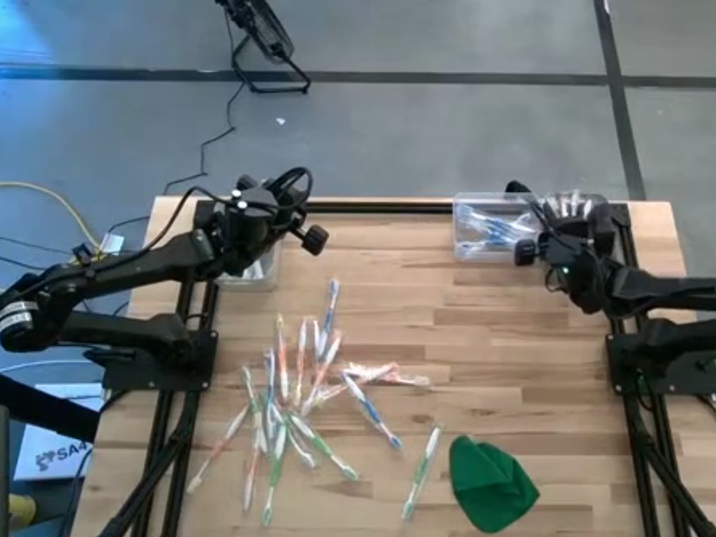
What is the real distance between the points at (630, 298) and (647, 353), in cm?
16.8
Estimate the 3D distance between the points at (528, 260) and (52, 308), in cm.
75.6
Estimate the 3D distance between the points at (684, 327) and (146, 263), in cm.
86.5
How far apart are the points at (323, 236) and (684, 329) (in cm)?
63.5
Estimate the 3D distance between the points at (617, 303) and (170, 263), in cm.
69.1
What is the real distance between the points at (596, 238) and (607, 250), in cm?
4.4
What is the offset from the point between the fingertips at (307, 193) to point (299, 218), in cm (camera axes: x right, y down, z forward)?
0.0, 5.8, -7.4
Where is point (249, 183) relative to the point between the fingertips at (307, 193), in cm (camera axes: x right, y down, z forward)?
-8.3, -0.1, -8.4
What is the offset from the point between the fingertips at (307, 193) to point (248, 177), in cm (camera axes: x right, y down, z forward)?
-8.7, -1.3, -7.9
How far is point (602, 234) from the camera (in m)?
0.94
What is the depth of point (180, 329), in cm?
92.6
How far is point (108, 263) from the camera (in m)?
0.71
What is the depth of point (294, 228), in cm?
89.0
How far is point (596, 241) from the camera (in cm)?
93.8
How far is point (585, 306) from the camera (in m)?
0.89
